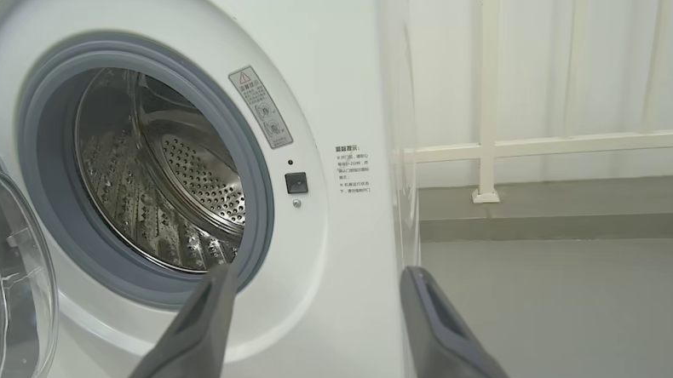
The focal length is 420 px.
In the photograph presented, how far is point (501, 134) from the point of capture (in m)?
1.19

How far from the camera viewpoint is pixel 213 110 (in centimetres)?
40.1

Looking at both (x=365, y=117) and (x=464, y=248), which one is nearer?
(x=365, y=117)

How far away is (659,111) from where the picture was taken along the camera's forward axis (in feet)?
3.59

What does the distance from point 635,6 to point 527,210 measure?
527 millimetres

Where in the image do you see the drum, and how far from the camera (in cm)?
(161, 168), 79.8 cm

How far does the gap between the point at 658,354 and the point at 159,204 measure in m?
0.92

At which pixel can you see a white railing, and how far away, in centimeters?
[613,139], 109.0 centimeters

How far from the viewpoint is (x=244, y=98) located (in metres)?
0.39

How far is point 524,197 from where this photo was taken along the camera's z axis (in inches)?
47.32

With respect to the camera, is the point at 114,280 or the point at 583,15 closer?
the point at 114,280

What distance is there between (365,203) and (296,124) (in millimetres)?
97

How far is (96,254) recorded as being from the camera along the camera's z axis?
52.6 centimetres

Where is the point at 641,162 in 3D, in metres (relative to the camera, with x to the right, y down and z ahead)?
(0.823, -0.071, 1.193)

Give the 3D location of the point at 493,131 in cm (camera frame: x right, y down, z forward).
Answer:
(40.5, -14.7, 113.3)

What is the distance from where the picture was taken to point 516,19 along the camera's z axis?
1075 millimetres

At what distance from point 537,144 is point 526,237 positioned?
0.798ft

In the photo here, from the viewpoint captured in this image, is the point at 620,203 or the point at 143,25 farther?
the point at 620,203

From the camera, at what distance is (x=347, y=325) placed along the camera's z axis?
0.45 meters
